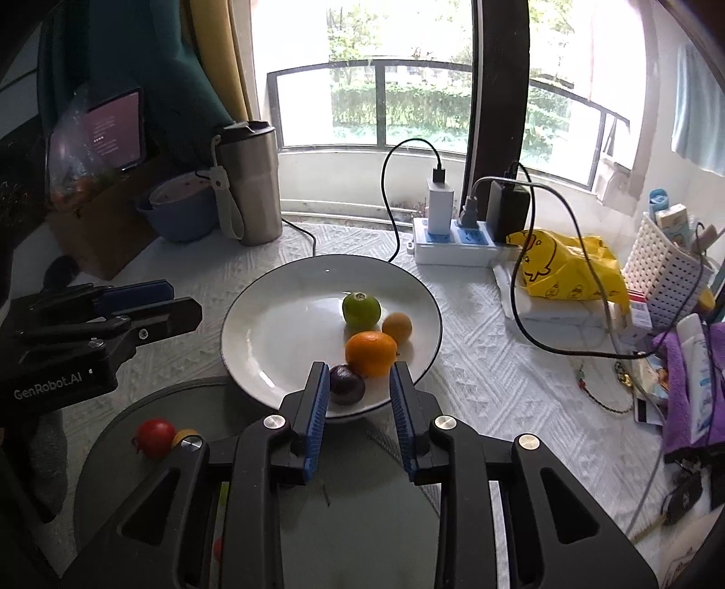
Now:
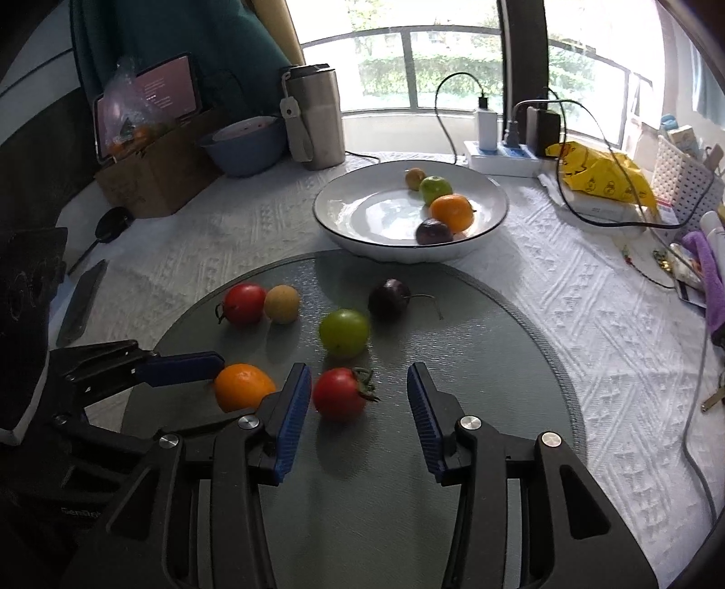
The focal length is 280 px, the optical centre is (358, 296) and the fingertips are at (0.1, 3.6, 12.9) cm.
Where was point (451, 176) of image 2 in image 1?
[384, 282]
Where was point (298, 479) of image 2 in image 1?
out of view
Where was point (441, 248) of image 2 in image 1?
[341, 419]
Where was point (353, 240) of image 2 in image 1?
[250, 395]
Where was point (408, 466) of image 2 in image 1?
out of view
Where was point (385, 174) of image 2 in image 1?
[312, 273]
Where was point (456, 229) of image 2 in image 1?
[372, 376]
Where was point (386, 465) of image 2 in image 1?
out of view
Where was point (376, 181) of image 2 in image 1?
[301, 284]
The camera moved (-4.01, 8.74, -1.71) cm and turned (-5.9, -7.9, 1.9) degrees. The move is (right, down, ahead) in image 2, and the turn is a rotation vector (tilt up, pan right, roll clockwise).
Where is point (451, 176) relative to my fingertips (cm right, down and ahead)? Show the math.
In image 1: (384, 282)
Lens distortion: too large to triangulate
Depth ≈ 27.5 cm
Right of the camera ≈ 10.2 cm
Down from the camera ≈ -13.2 cm
From the fingertips = (right, down, depth) - fingertips = (10.2, -13.2, 27.5) - (0.1, 3.6, 12.9) = (10.1, -16.8, 14.6) cm
Would the fingertips close on that exact spot? no
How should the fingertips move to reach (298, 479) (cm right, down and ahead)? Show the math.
In image 1: out of view, so can't triangulate
Depth ≈ 11.9 cm
Right of the camera ≈ -3.1 cm
Down from the camera ≈ 9.4 cm
From the fingertips = (right, down, depth) - fingertips = (-3.1, 9.4, 11.9) - (0.1, 3.6, 12.9) = (-3.2, 5.8, -1.0) cm
Would the fingertips close on that exact spot? no
